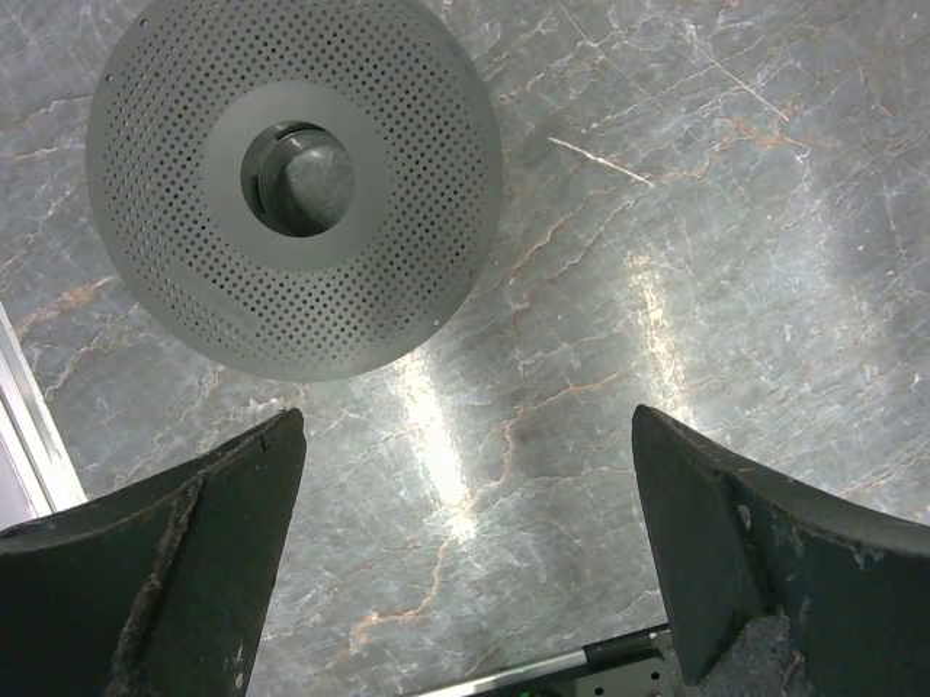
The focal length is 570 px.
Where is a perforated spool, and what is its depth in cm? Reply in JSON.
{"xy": [205, 73], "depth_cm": 26.3}
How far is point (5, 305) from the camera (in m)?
0.343
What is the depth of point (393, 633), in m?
0.388
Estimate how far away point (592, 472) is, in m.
0.372
